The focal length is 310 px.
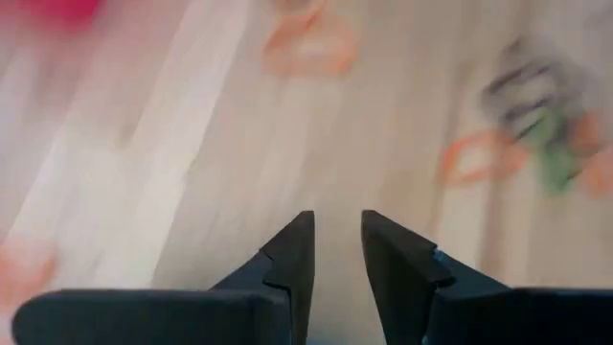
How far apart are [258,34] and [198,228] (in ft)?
0.522

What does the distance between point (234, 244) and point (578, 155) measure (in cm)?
31.9

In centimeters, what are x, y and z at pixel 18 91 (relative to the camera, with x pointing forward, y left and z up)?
(21.1, 19.9, 5.7)

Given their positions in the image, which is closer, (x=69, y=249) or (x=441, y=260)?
(x=441, y=260)

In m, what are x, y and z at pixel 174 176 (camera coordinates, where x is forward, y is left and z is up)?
(0.219, 0.095, -0.001)

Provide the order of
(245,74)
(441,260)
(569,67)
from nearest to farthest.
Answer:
1. (441,260)
2. (245,74)
3. (569,67)

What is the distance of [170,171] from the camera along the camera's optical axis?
21.9 centimetres

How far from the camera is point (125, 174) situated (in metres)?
0.214

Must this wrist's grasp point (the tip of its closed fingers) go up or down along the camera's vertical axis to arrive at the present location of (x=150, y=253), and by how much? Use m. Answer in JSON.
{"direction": "down", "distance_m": 0.034}

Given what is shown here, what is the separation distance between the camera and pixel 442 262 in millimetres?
69

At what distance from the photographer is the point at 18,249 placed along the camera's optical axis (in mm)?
194

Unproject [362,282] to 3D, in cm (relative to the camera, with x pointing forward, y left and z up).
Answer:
(23.0, -4.0, -7.9)

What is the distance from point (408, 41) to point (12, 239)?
330 mm

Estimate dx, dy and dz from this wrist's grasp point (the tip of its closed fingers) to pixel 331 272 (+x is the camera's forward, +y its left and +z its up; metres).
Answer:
(0.118, -0.007, -0.052)

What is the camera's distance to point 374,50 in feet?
0.880

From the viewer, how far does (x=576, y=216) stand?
0.274 metres

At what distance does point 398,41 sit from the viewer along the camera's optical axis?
0.275 metres

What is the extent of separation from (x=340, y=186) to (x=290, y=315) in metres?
0.183

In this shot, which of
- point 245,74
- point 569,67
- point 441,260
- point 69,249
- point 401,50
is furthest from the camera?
point 569,67

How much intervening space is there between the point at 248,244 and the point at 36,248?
133 mm

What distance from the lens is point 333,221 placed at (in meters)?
0.234

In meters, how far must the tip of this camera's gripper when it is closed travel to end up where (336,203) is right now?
0.128

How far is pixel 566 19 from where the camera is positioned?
1.038 feet

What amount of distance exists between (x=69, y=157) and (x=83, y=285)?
85mm

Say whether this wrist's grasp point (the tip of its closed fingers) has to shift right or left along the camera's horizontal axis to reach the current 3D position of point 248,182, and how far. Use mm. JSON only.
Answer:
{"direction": "left", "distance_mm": 55}
